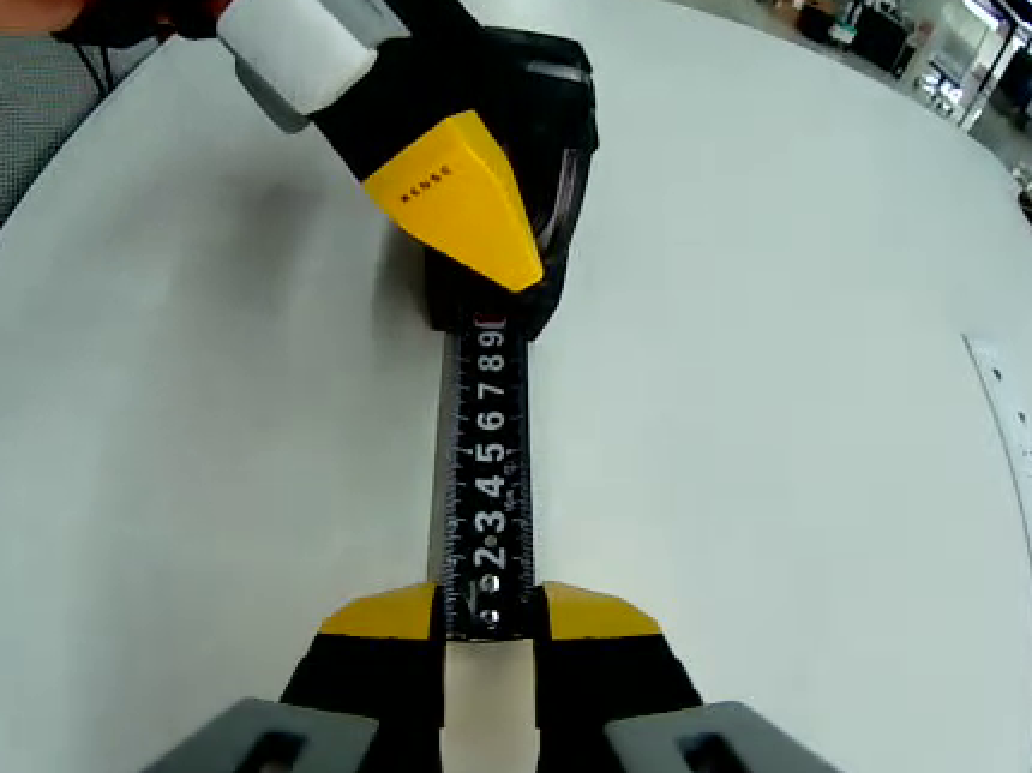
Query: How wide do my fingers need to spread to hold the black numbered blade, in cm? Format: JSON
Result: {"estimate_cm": 2.1}
